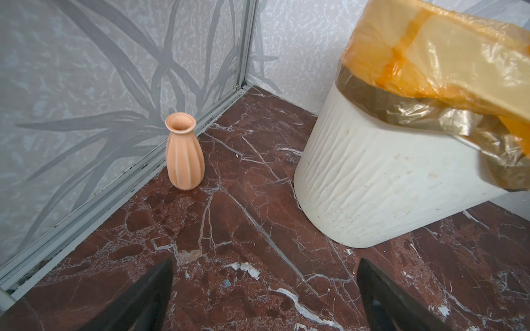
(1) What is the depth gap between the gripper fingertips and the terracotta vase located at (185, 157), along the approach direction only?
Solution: 18.7 centimeters
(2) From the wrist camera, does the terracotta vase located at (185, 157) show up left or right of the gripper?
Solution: left
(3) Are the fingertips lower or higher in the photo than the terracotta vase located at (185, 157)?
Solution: lower
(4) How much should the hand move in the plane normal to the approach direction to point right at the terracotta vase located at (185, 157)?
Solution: 11.2 centimeters to the left, 2.6 centimeters down
